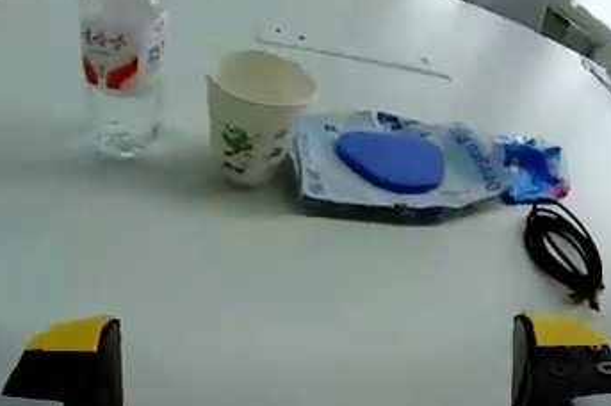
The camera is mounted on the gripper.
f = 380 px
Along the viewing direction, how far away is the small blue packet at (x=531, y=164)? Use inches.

15.7

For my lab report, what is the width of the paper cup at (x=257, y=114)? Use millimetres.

62

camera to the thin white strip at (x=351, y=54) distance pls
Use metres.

0.492

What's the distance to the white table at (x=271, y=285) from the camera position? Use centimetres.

21.9

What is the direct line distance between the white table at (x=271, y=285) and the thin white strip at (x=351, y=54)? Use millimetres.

355

